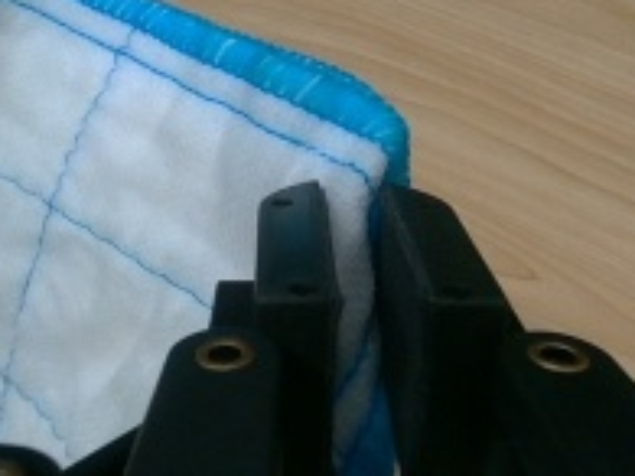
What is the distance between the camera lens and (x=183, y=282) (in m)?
0.10

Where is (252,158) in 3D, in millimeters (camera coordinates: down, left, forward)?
(-11, 9, 99)

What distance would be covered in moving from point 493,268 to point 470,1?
0.15 metres

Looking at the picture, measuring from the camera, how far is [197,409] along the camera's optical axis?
6.2 centimetres

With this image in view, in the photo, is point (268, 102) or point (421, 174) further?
point (421, 174)

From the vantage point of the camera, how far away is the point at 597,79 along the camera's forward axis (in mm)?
297

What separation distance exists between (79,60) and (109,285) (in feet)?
0.13

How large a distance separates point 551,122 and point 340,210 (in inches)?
8.31

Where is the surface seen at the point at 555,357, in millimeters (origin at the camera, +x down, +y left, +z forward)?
(12, -24, 73)

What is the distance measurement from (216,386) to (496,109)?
0.25 metres

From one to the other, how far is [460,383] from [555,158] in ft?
0.70

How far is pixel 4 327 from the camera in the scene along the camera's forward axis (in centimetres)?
13.1

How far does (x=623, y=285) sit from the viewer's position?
23.8cm

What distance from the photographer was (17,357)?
0.13 metres

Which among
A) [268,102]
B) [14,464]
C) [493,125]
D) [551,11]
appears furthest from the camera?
[551,11]

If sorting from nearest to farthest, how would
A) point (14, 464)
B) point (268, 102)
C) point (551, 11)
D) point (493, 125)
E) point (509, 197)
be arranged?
point (14, 464)
point (268, 102)
point (509, 197)
point (493, 125)
point (551, 11)

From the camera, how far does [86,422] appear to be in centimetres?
11.9

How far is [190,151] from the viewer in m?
0.10

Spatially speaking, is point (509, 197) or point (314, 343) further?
point (509, 197)

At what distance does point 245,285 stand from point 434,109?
0.22m

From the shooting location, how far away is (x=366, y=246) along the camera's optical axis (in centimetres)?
9.7

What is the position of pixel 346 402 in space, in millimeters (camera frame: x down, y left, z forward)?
(21, -4, 93)

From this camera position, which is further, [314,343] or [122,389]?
[122,389]
